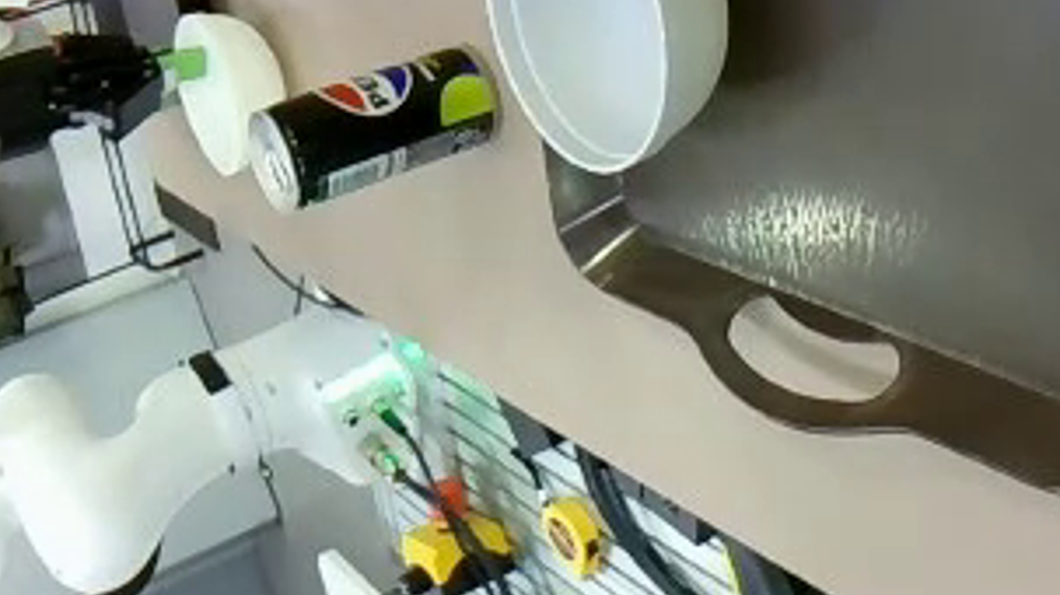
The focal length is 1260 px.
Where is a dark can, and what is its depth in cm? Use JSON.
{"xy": [390, 120], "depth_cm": 58.3}
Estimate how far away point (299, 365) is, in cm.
115.1
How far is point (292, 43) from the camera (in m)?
0.796
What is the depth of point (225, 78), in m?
0.789
